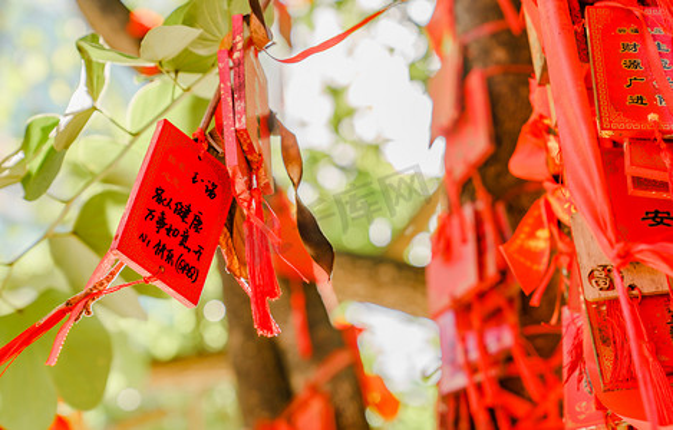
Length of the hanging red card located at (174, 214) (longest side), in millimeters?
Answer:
88 millimetres
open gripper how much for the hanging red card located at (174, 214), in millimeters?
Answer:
55 millimetres
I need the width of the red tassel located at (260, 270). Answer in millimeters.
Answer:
14 millimetres
